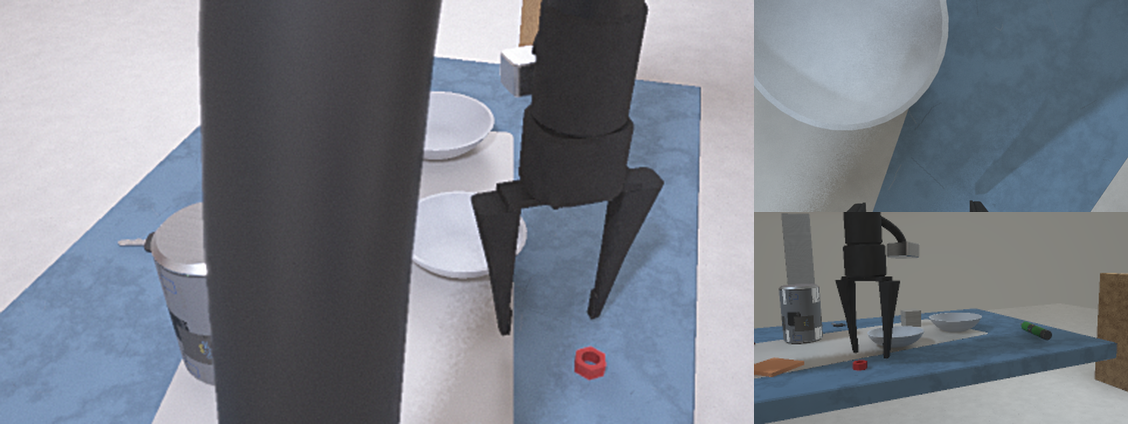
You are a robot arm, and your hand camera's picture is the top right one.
- tcp to the bowl at (847, 57) along the approach axis, how far
I need it in mm.
= 5
- Relative to my fingertips, how far to the side is the bowl at (847, 57)? I need it in mm.
= left by 39
